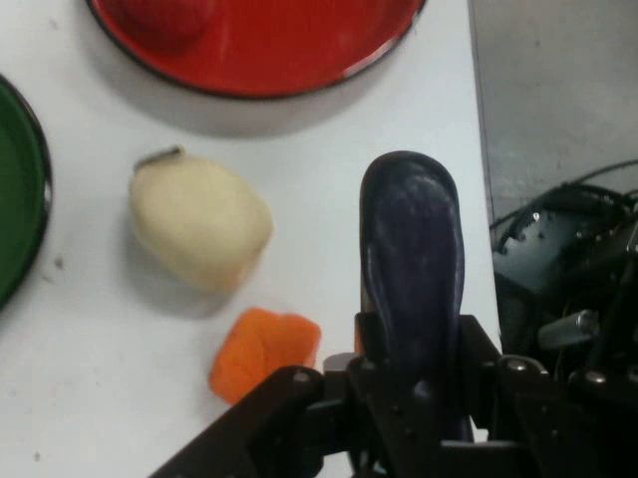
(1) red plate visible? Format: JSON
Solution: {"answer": true}
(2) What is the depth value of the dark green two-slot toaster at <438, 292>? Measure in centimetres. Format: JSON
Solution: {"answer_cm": null}
